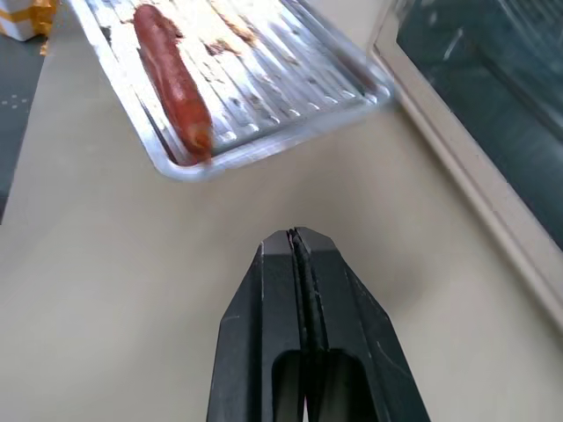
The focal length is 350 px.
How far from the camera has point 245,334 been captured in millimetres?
61

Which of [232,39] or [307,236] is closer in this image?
[307,236]

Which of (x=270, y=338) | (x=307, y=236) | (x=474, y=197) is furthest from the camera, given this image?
(x=474, y=197)

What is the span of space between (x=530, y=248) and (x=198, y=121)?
0.585 ft

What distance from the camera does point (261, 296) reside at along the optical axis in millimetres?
67

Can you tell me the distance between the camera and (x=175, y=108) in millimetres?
184

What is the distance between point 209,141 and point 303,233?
119 mm

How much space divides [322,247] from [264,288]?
0.058 feet

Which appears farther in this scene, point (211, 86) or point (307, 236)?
point (211, 86)

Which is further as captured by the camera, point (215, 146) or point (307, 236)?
point (215, 146)

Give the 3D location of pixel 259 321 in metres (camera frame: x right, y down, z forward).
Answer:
(-0.003, 0.020, 0.063)

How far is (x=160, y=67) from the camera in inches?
7.72

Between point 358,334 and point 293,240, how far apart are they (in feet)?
0.100

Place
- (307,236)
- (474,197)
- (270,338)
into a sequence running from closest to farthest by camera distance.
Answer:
(270,338)
(307,236)
(474,197)

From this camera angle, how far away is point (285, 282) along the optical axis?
69mm

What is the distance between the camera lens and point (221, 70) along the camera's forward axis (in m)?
0.230

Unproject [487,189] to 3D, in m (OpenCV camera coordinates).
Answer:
(0.113, -0.012, 0.185)

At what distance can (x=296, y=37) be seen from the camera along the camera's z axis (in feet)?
0.844

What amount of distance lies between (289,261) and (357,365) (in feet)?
0.082

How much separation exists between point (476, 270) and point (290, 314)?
0.552 feet

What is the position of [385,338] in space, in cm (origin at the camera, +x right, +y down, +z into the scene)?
(1.9, 2.2, 6.1)

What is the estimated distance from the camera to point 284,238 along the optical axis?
8.5cm

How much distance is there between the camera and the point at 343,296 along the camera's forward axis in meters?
0.066
